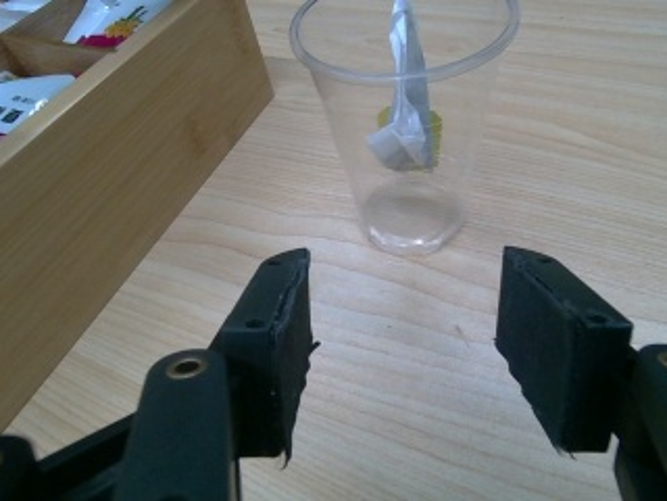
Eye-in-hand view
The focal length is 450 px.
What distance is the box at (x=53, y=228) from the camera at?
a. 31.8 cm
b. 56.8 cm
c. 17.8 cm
c
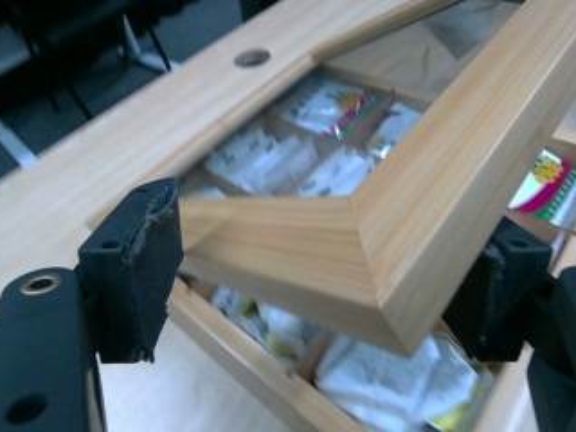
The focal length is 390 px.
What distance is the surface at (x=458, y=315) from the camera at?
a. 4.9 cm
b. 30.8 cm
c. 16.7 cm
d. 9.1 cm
d
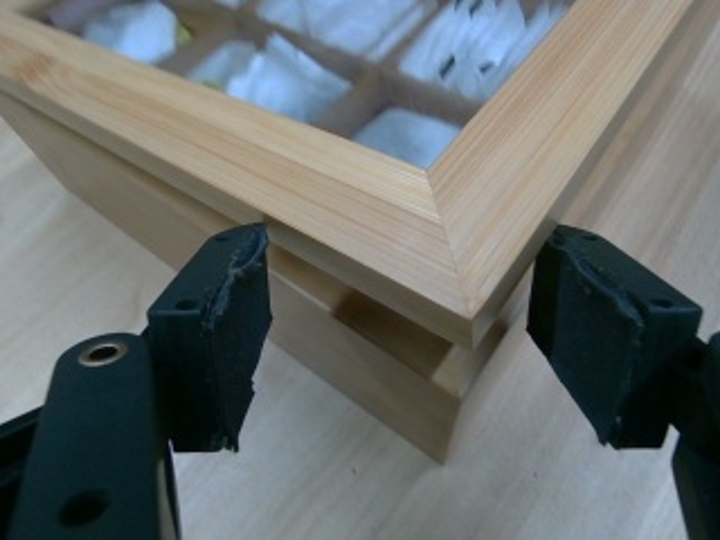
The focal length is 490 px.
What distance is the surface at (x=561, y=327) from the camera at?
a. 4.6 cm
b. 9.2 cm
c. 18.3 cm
b
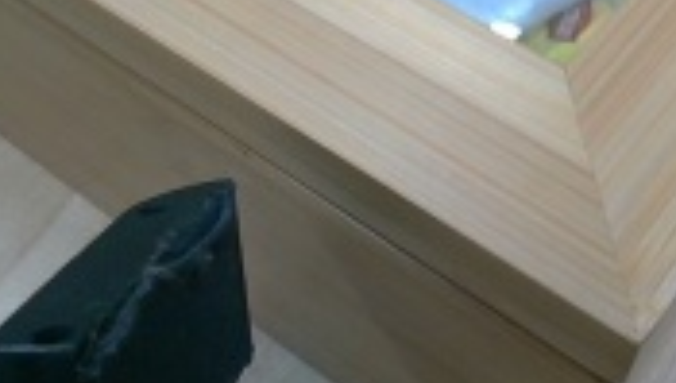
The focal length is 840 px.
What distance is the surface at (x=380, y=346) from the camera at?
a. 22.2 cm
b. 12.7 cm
b
